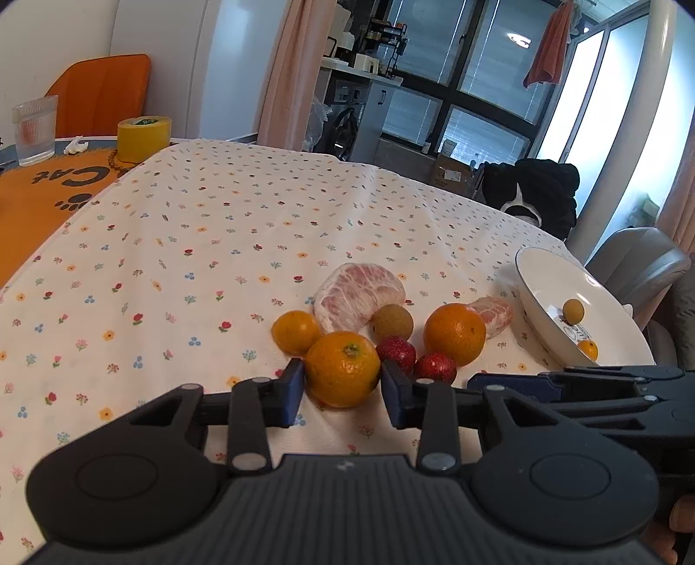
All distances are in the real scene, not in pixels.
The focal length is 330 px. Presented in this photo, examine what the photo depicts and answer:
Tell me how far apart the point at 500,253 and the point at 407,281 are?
186 millimetres

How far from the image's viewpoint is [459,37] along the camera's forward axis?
1.959 meters

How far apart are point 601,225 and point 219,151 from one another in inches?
54.12

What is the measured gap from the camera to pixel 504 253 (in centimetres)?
38.1

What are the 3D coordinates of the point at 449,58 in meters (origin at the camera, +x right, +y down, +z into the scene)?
(0.877, -1.951, 2.093)

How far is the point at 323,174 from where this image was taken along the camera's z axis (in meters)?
0.424

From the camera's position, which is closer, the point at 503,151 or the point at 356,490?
the point at 356,490

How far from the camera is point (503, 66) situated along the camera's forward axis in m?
1.942

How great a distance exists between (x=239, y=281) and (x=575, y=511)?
21.5 cm

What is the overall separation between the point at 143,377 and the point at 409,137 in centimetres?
290.8

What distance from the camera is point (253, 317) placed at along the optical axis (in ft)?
0.632

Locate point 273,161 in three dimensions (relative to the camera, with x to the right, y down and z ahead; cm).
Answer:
(-10.0, -18.2, 42.3)

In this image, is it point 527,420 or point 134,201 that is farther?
point 134,201

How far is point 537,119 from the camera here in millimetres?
2043

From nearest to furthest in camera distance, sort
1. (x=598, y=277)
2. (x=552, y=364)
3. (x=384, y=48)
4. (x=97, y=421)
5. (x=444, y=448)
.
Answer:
(x=444, y=448)
(x=97, y=421)
(x=552, y=364)
(x=598, y=277)
(x=384, y=48)

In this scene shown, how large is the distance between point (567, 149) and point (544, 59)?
2.020 feet

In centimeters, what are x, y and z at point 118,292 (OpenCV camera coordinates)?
(-14.5, 0.1, 17.1)

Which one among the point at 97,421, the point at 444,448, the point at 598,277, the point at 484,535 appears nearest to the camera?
the point at 484,535

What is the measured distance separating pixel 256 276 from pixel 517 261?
23.8 centimetres

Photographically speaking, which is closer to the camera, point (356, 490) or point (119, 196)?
point (356, 490)

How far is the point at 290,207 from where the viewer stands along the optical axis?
0.320m

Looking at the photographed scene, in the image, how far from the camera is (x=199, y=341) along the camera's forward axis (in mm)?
169

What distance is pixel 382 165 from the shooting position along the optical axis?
8.916 ft
